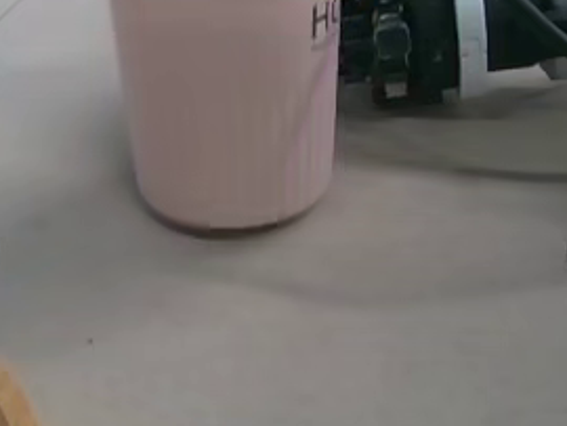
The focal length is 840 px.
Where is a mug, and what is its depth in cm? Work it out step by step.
Position in the image: (229, 64)
Edge pixels: (120, 68), (337, 68)
Span in the image = 337 - 120 = 217 px
Real span: about 7.2 cm
Distance = focal length * real span / span in the image = 840 * 7.2 / 217 = 27.9 cm
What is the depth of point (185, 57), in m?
0.26
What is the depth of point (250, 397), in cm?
24.1
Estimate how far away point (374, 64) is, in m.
0.33
